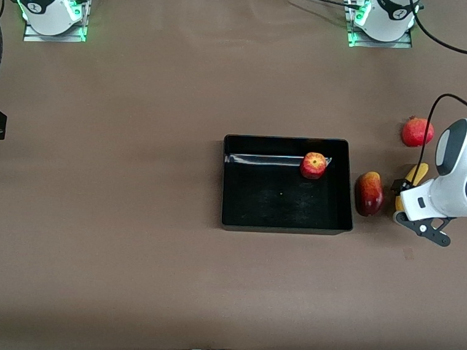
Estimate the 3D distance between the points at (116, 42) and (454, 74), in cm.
104.4
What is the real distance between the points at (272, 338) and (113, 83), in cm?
84.6
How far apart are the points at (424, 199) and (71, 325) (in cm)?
85.6
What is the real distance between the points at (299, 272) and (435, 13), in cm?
95.4
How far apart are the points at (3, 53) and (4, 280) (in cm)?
69.4
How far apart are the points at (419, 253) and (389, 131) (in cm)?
35.2
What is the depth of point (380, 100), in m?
1.187
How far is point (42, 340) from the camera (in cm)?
97.9
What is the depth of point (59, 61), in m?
1.233
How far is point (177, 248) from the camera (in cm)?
104.8
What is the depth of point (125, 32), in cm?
126.8
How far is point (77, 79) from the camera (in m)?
1.212
